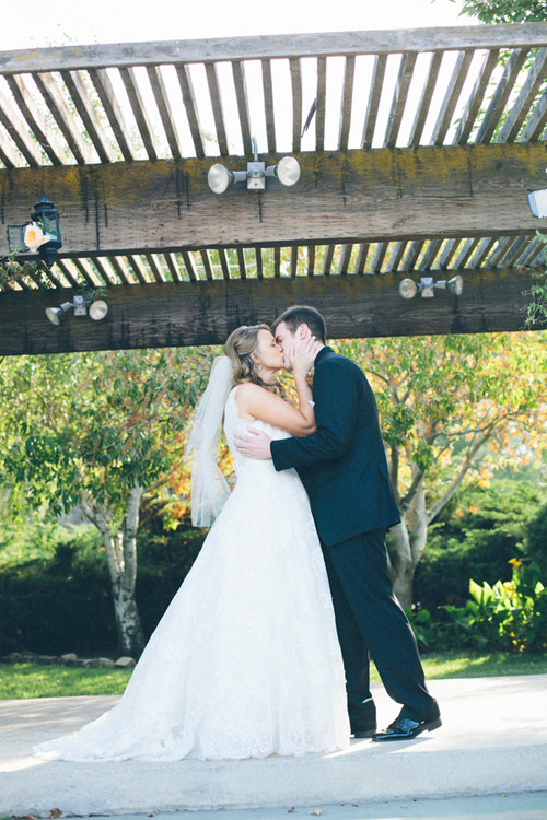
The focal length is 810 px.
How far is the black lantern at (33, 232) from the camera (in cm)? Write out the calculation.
Opposite edges: (46, 197), (46, 265)
Actual span ≈ 36.5 cm
Span in the image = 265 - 197 = 68 px
Distance from the camera = focal length * actual span / span in the image = 810 * 36.5 / 68 = 434.8 cm
